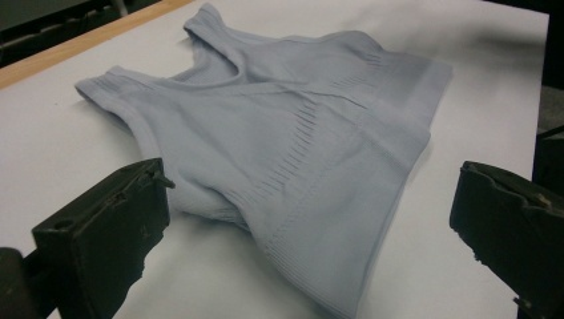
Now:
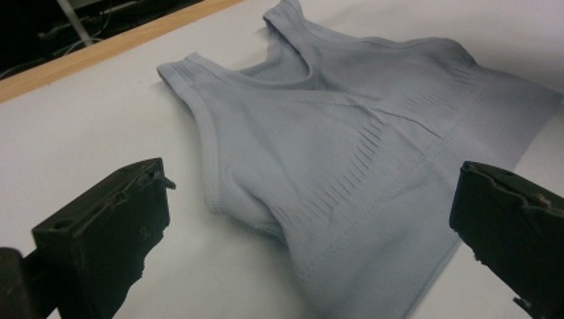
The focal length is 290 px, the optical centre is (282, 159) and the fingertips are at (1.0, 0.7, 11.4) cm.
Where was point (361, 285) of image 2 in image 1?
[324, 247]
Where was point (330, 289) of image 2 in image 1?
[296, 255]
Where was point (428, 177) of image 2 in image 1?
[363, 143]
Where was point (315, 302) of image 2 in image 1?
[285, 271]
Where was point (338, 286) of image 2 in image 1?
[303, 251]
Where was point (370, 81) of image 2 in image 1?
[296, 72]
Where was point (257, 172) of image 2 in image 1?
[203, 164]
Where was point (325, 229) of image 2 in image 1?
[280, 203]
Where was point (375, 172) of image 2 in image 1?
[316, 145]
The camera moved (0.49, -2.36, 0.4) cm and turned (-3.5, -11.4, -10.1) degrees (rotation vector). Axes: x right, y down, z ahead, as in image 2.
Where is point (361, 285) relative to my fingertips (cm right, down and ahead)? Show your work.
Same point in image 1: (324, 247)
Lens distortion: small
With the camera's turn undone = (324, 247) rotated by (3.5, 11.4, 10.1) degrees = (368, 243)
Shift in y = 243 - 285 = -42 px
Pixels from centre = 243 - 159 = 84 px
Depth = (focal length * move down - pixels from centre * move ahead) / shift = (290 * (-2.36) - 84 * 0.4) / (-42) = (-684.4 - 33.6) / (-42) = -718 / (-42) = 17.1 cm
Right of the camera = (x - centre x) * depth / focal length = (361 - 282) * 17.1 / 290 = 4.7 cm
Down from the camera = (y - centre y) * depth / focal length = (285 - 159) * 17.1 / 290 = 7.4 cm
From the fingertips = (right, down, depth) - fingertips = (4.7, 7.4, 17.1) - (1.0, 0.7, 11.4) = (3.7, 6.7, 5.7) cm
Between the fingers? no
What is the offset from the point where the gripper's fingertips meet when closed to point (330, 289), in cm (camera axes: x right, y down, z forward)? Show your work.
Same point in image 1: (296, 255)
Lens distortion: small
With the camera's turn undone = (296, 255) rotated by (3.5, 11.4, 10.1) degrees = (338, 244)
Shift in y = 244 - 289 = -45 px
Pixels from centre = 244 - 159 = 85 px
Depth = (focal length * move down - pixels from centre * move ahead) / shift = (290 * (-2.36) - 85 * 0.4) / (-45) = (-684.4 - 34) / (-45) = -718.4 / (-45) = 16.0 cm
Right of the camera = (x - centre x) * depth / focal length = (330 - 282) * 16.0 / 290 = 2.6 cm
Down from the camera = (y - centre y) * depth / focal length = (289 - 159) * 16.0 / 290 = 7.2 cm
From the fingertips = (right, down, depth) - fingertips = (2.6, 7.2, 16.0) - (1.0, 0.7, 11.4) = (1.6, 6.5, 4.6) cm
Between the fingers? no
